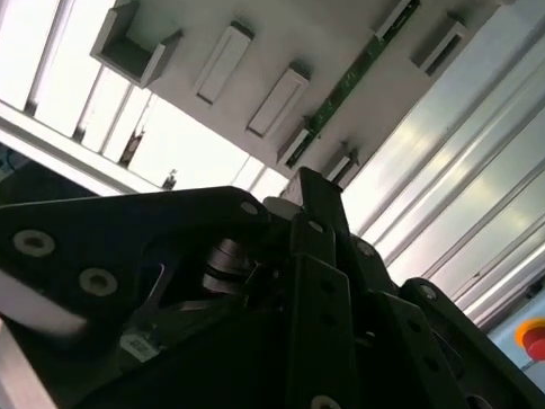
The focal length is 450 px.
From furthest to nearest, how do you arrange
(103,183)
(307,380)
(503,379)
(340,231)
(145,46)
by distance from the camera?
(103,183)
(145,46)
(340,231)
(503,379)
(307,380)

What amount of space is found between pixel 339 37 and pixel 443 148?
118mm

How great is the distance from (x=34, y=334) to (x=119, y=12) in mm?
249

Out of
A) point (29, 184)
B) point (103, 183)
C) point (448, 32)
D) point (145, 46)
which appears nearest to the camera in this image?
point (448, 32)

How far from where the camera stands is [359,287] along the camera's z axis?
0.112m

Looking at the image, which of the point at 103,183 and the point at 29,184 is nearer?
the point at 103,183

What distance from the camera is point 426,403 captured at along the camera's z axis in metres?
0.073

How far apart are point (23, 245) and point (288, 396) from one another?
50 millimetres

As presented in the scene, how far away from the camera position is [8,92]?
345 millimetres

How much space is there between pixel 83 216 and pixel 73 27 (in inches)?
11.10

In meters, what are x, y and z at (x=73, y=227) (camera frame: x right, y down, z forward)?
(-0.037, 0.004, 0.084)

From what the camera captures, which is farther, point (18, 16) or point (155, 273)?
point (18, 16)

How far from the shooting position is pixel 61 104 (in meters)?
0.347

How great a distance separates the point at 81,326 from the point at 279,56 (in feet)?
0.888

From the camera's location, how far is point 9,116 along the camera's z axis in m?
0.354

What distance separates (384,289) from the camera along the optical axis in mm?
114

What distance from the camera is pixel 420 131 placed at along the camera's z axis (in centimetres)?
33.6

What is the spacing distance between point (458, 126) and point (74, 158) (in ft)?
1.006

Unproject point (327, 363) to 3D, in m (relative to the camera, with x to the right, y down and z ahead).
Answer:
(0.009, 0.027, 0.074)

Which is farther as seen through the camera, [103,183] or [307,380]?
[103,183]

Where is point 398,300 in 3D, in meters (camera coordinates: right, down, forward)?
(0.029, 0.022, 0.103)

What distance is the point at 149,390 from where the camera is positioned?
64 millimetres

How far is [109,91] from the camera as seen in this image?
340 millimetres
